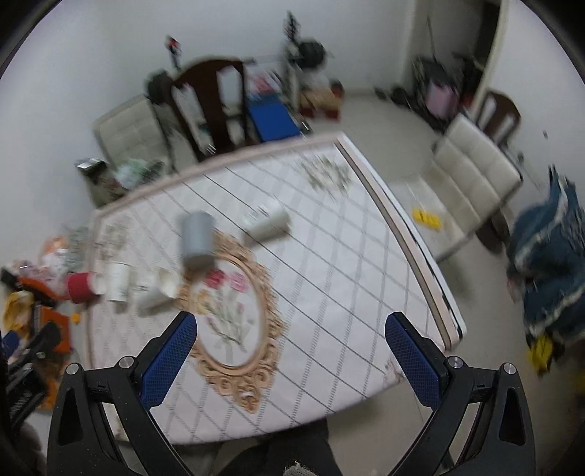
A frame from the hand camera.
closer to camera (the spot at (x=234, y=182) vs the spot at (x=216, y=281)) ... the spot at (x=216, y=281)
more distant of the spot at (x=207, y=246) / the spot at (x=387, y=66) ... the spot at (x=387, y=66)
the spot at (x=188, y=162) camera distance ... 171.8 centimetres
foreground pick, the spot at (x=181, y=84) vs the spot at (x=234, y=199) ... the spot at (x=234, y=199)
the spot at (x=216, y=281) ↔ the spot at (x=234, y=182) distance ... 27.9 centimetres
